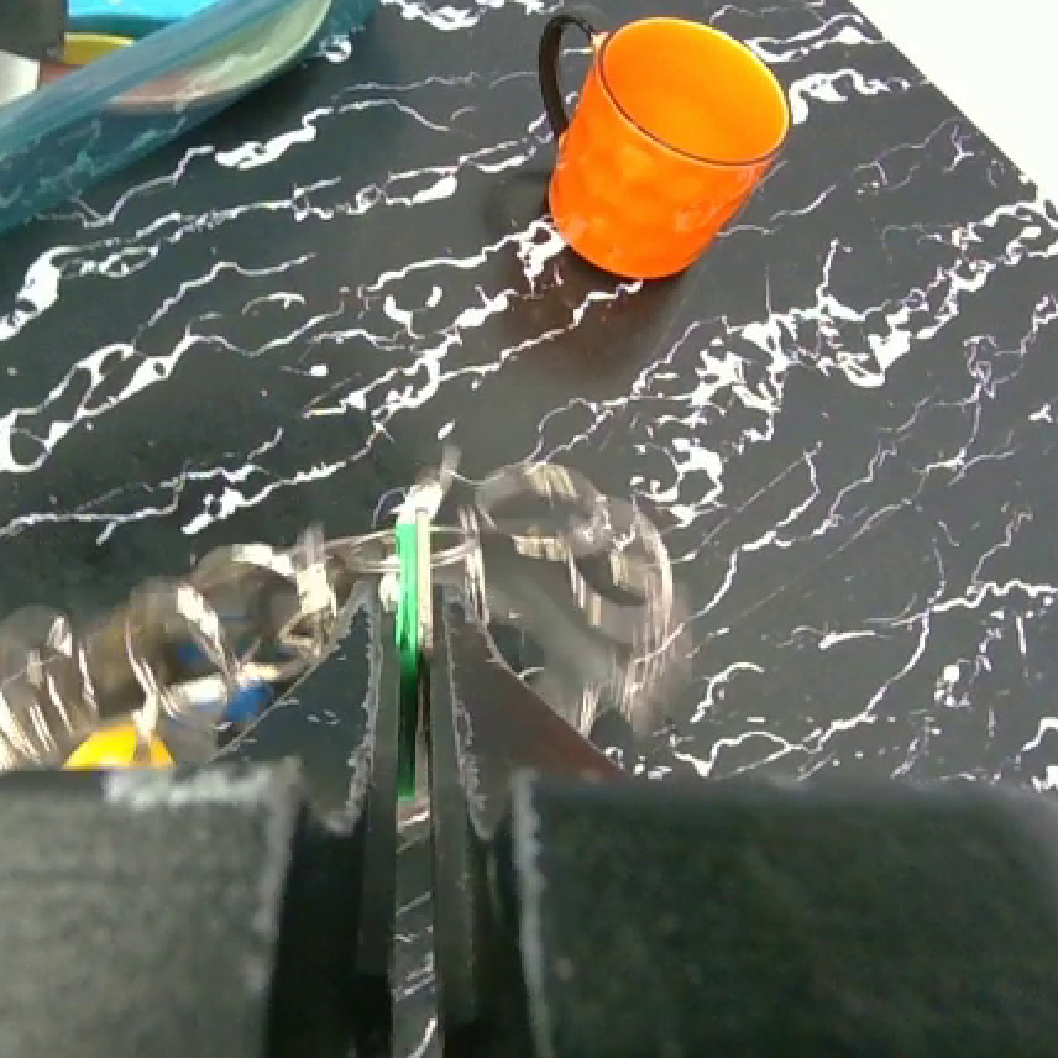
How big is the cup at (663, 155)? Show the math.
True span ≈ 11.3 cm
Opposite edges: (663, 18), (663, 275)
Span in the image = 275 − 18 = 257 px
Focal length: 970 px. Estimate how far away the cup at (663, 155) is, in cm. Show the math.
Depth = focal length × true span ÷ span in the image = 970 × 11.3 ÷ 257 = 42.6 cm
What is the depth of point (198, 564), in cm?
36.5
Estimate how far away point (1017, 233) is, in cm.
54.1
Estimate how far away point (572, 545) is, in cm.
39.8
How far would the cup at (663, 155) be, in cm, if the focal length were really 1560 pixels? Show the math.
Depth = focal length × true span ÷ span in the image = 1560 × 11.3 ÷ 257 = 68.6 cm
